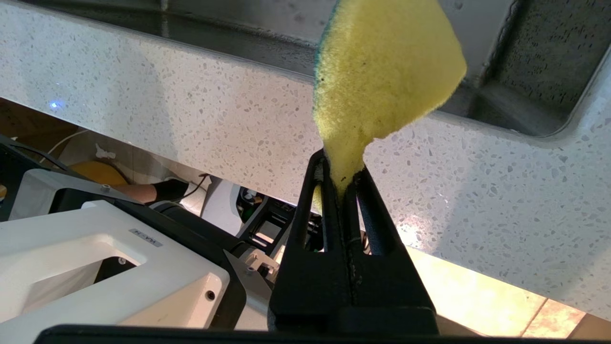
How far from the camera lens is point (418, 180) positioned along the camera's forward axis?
212mm

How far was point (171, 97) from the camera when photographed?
0.858 ft

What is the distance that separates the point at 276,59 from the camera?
26.4 centimetres

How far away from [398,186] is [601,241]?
127mm

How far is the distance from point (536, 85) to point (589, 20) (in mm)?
51

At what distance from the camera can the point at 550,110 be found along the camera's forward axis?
208 millimetres

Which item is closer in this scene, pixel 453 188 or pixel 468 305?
pixel 453 188

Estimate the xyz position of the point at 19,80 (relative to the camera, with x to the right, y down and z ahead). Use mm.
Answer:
(-289, -91, 311)

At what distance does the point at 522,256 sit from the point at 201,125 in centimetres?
26.1

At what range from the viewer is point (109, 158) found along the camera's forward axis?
1546mm

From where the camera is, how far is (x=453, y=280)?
1.140 metres

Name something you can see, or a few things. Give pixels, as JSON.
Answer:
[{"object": "sponge", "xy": [382, 71]}]

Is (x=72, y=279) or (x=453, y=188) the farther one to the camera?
(x=72, y=279)

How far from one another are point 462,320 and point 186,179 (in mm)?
1304

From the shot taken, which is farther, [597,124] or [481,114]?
[481,114]

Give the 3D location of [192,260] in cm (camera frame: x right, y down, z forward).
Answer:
(-12.5, 9.9, 34.1)

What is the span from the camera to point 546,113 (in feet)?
0.690

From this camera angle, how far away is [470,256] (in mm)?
217
